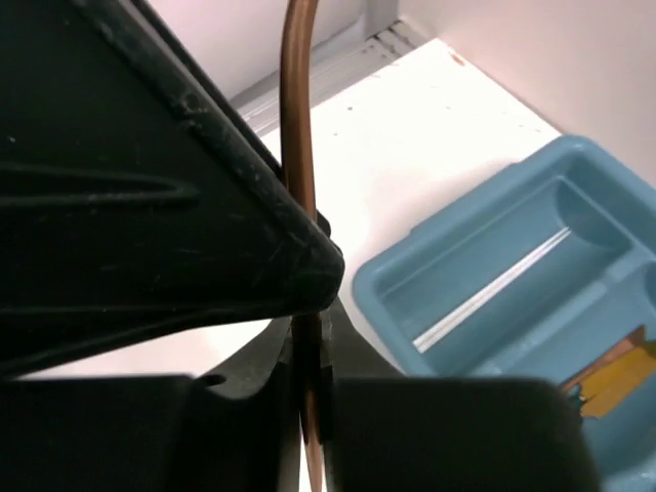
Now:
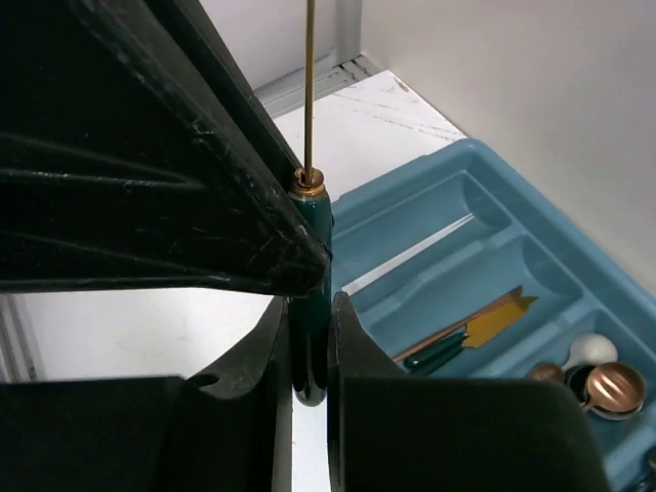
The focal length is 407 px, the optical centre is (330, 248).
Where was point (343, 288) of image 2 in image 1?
[417, 340]
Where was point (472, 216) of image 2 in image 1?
[567, 232]
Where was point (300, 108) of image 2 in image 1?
[333, 96]
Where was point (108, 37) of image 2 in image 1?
moved
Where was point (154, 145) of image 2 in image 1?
moved
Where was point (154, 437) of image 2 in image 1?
on the gripper
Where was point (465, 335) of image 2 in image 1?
[582, 400]
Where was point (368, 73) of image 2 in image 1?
[411, 44]
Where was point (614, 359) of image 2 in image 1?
out of view
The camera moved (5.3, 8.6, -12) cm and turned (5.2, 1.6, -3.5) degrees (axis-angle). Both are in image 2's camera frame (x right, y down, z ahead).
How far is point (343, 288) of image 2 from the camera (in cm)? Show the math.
Same point in image 1: (417, 340)
Lens distortion: small
Corrected for the turn = (417, 340) rotated by (-5.2, -1.6, 3.5) degrees = (400, 384)
Shift in y = 384 - 288 = 96 px
Pixels from centre = 384 - 248 = 136 px
Depth = (focal length * move down - pixels from centre * move ahead) / shift = (407 * 8.6 - 136 * (-12)) / 96 = (3500.2 - (-1632)) / 96 = 5132.2 / 96 = 53.5 cm
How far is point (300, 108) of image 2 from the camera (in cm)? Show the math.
Same point in image 1: (333, 96)
Lens distortion: small
Corrected for the turn = (333, 96) rotated by (-5.2, -1.6, 3.5) degrees = (330, 137)
Shift in x = 330 - 300 = 30 px
Pixels from centre = 330 - 330 = 0 px
Depth = (focal length * move right - pixels from centre * move ahead) / shift = (407 * 5.3 - 0 * (-12)) / 30 = (2157.1 - 0) / 30 = 2157.1 / 30 = 71.9 cm
